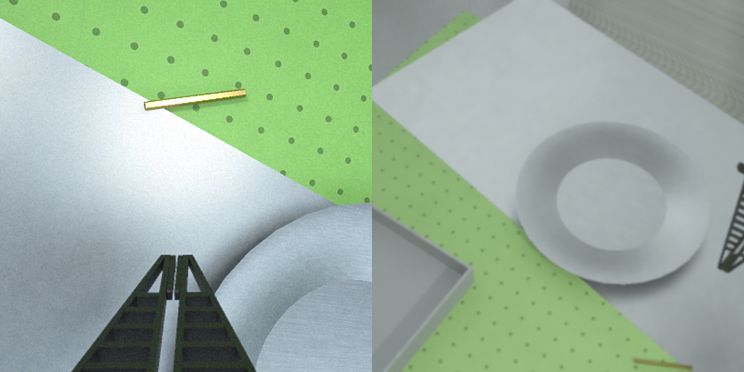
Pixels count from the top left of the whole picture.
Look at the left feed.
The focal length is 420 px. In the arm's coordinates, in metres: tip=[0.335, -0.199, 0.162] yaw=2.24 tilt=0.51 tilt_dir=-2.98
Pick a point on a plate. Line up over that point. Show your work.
Plate: pixel (369, 326)
Where the gripper would land: (148, 240)
Gap right in the image: about 0.140 m
Gap up in the image: about -0.057 m
Image right, in the arm's axes = (cos(yaw), sin(yaw)) = (cos(2.24), sin(2.24)) = (-0.620, 0.784)
Image up, in the arm's axes = (-sin(yaw), cos(yaw)) = (-0.784, -0.620)
Move = gap right * image right + gap up * image up = 0.140 * (-0.620, 0.784) + (-0.057) * (-0.784, -0.620) = (-0.042, 0.145) m
Target = tip + move = (0.335, -0.199) + (-0.042, 0.145) = (0.293, -0.054) m
Distance to move = sqrt((-0.042)^2 + 0.145^2) = 0.151 m
Lined up to begin with (within 0.02 m)? 0.151 >= 0.02, so no
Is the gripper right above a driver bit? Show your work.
Driver bit: pixel (194, 99)
Where the gripper would land: (148, 240)
Gap right in the image: about 0.025 m
Gap up in the image: about 0.077 m
Image right, in the arm's axes = (cos(yaw), sin(yaw)) = (cos(2.24), sin(2.24)) = (-0.620, 0.784)
Image up, in the arm's axes = (-sin(yaw), cos(yaw)) = (-0.784, -0.620)
Move = gap right * image right + gap up * image up = 0.025 * (-0.620, 0.784) + 0.077 * (-0.784, -0.620) = (-0.076, -0.028) m
Target = tip + move = (0.335, -0.199) + (-0.076, -0.028) = (0.259, -0.227) m
Distance to move = sqrt((-0.076)^2 + (-0.028)^2) = 0.081 m
Lined up (within 0.02 m)? 0.081 >= 0.02, so no
